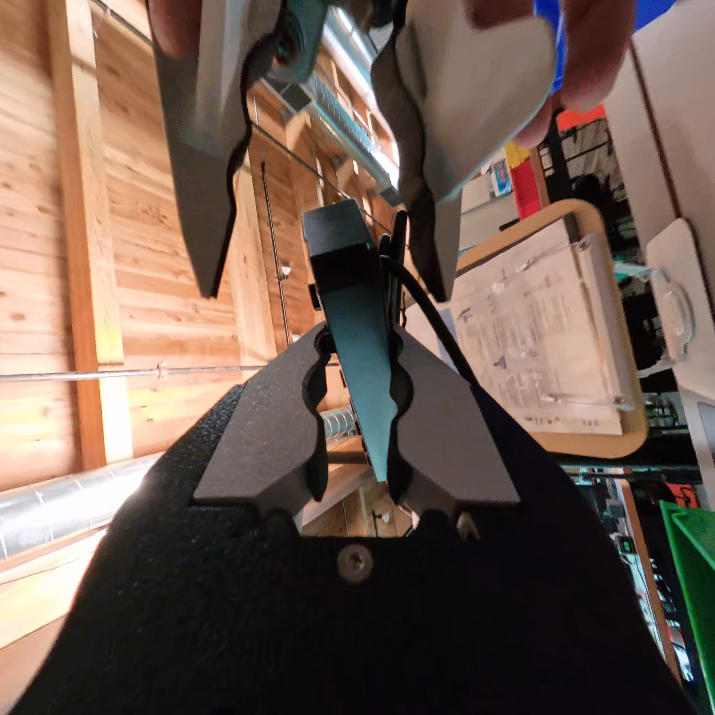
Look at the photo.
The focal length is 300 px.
<question>What distance separates the surface at (693, 462) from the camera in centimeters?</question>
<answer>64.3 cm.</answer>
<question>What distance separates the document stand seen at (542, 329) from the camera in centimeters?</question>
<answer>43.7 cm.</answer>
<question>What distance separates the surface at (469, 66) from the camera in centimeters?</question>
<answer>9.3 cm.</answer>
